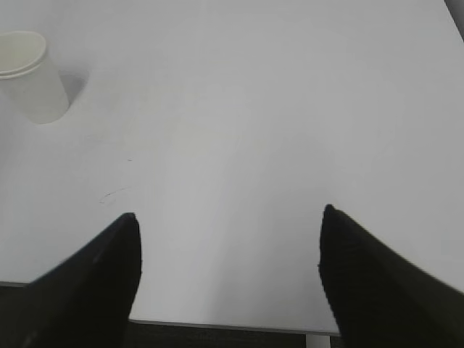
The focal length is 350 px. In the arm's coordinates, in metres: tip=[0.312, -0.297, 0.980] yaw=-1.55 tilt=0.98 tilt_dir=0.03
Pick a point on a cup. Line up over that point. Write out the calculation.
Cup: at (30, 77)
Going straight down, the gripper lands at: (231, 325)
Gap right in the picture ≈ -0.214 m
Gap up in the picture ≈ 0.243 m
Picture right, in the arm's axes = (cos(yaw), sin(yaw)) = (cos(-1.55), sin(-1.55)) = (0.021, -1.000)
Picture up, in the arm's axes = (-sin(yaw), cos(yaw)) = (1.000, 0.021)
Move = gap right × picture right + gap up × picture up = -0.214 × (0.021, -1.000) + 0.243 × (1.000, 0.021) = (0.239, 0.219) m
Goal = tip + move = (0.312, -0.297) + (0.239, 0.219) = (0.551, -0.078) m
Distance to move = √(0.239² + 0.219²) = 0.324 m
Lined up to begin with (within 0.02 m)? 0.324 ≥ 0.02, so no
